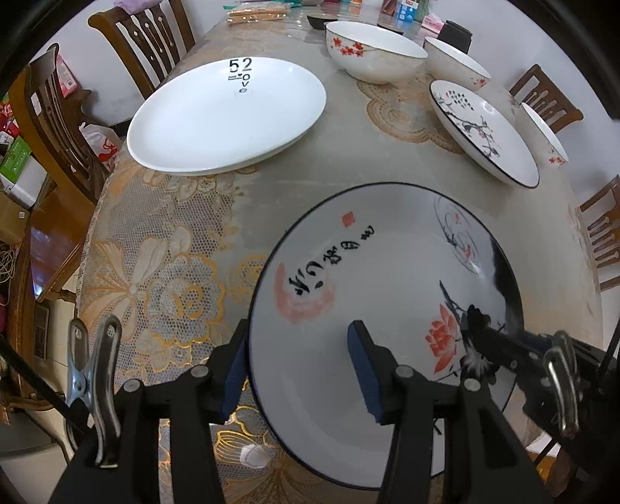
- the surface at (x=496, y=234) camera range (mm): 166
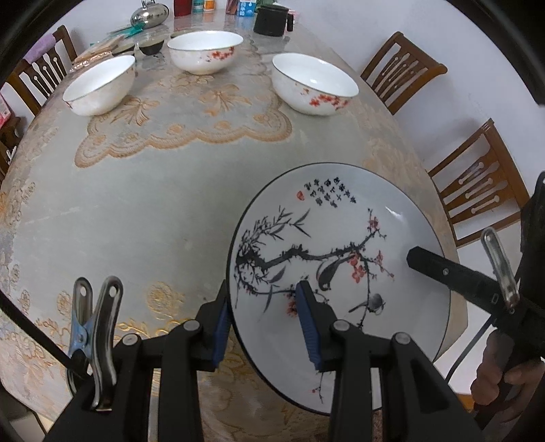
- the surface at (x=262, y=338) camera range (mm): 108
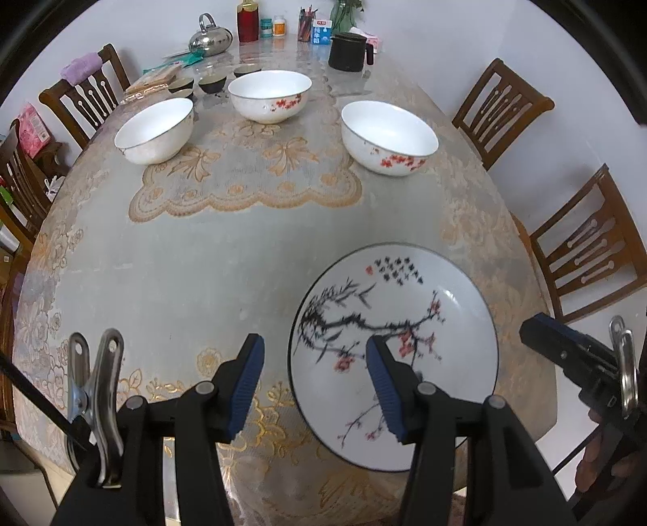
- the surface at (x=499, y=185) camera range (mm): 843
